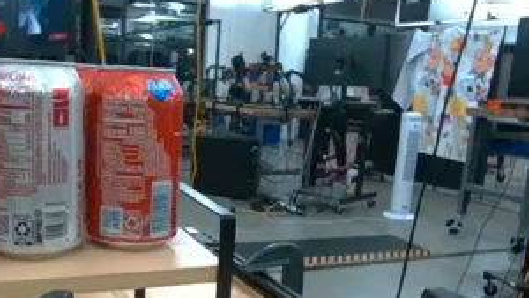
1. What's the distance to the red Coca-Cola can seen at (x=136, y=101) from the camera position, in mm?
365
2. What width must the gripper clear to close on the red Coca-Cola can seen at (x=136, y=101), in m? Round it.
0.06
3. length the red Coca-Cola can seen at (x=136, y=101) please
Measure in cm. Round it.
12
